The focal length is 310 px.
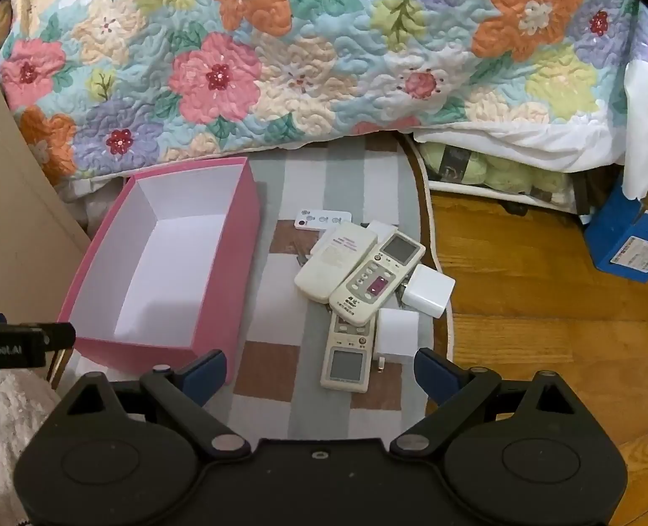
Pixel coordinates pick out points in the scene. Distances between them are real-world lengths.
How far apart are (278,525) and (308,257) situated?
0.404 meters

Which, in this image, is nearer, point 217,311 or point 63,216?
point 217,311

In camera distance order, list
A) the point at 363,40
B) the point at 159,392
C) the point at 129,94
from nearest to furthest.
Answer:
the point at 159,392
the point at 363,40
the point at 129,94

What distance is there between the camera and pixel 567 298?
0.375 metres

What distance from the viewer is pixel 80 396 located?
0.205 ft

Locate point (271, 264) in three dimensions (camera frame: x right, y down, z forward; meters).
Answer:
(-0.073, 0.001, 0.431)

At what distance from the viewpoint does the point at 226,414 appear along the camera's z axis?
307mm

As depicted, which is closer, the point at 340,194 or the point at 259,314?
the point at 259,314

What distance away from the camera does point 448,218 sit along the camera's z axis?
1.565ft

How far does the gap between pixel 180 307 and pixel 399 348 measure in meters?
0.289

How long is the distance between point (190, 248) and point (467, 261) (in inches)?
16.49

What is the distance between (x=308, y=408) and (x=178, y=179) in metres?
0.374

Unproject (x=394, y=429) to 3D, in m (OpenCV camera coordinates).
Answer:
(0.076, 0.175, 0.291)

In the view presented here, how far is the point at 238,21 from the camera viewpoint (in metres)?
0.304

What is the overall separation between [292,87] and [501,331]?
1.415 feet

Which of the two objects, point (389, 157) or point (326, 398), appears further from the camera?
point (389, 157)

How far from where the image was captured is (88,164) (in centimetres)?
39.2

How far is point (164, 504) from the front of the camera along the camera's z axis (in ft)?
0.112

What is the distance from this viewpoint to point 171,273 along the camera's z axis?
42.7 cm

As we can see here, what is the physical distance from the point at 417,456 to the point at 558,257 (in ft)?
1.752

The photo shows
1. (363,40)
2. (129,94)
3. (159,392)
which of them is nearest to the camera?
(159,392)

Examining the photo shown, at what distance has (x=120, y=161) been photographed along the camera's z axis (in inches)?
16.52

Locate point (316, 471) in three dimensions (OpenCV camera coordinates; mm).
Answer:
(-1, 38, 48)
